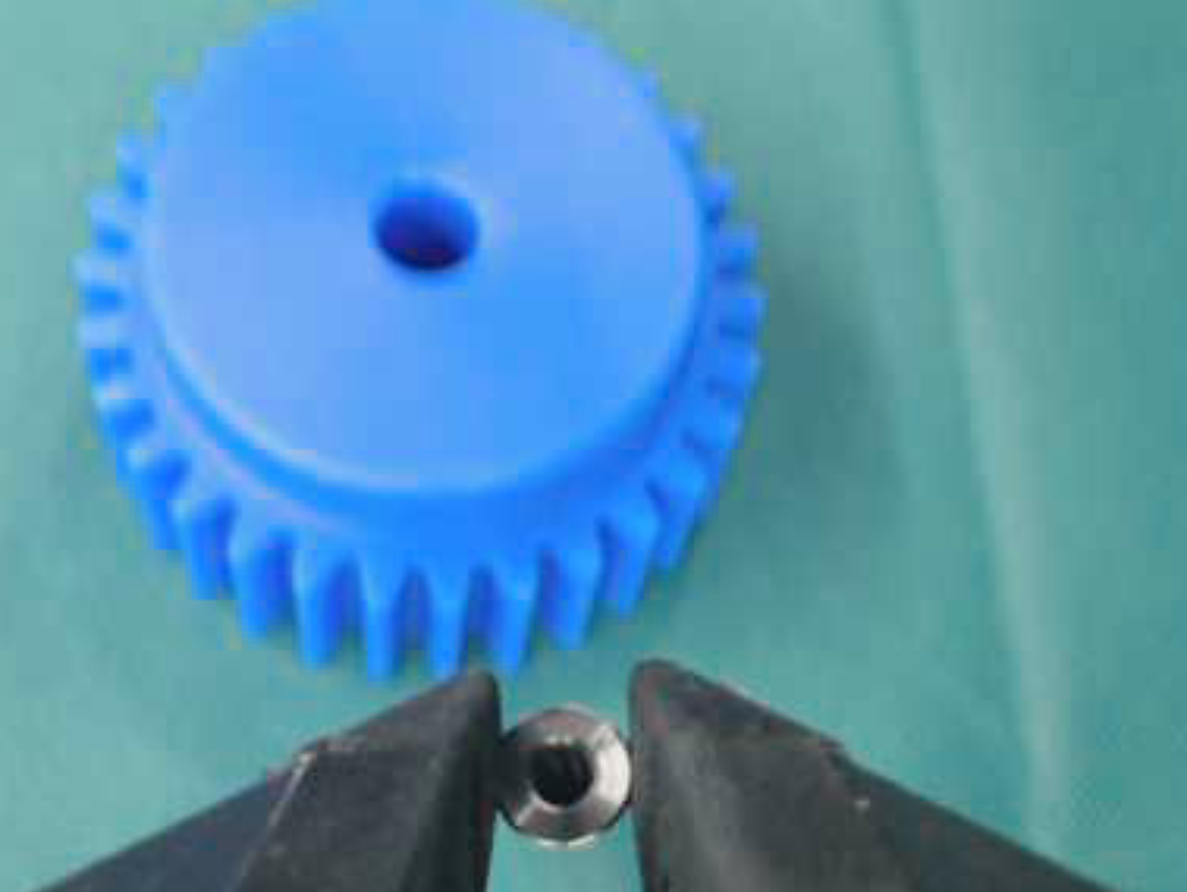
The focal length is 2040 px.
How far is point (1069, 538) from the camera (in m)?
0.23
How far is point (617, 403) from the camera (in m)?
0.20
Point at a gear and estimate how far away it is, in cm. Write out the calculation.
Location: (425, 303)
Edge pixels: (80, 332), (755, 332)
Apparent span = 755 − 80 = 675 px
True span ≈ 7.1 cm
Distance = focal length × true span / apparent span = 2040 × 7.1 / 675 = 21.5 cm
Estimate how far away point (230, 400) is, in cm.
19.9
